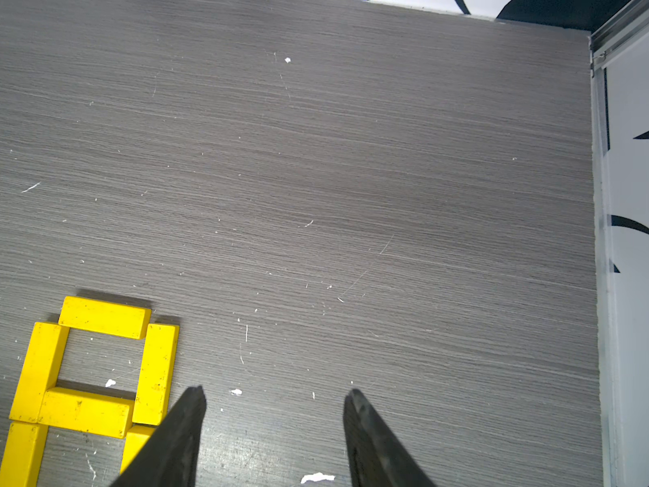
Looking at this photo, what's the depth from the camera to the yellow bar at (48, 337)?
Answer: The z-distance from the camera to the yellow bar at (48, 337) is 29 centimeters.
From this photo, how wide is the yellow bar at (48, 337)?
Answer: A gripper closing on the yellow bar at (48, 337) needs an opening of about 4 centimeters.
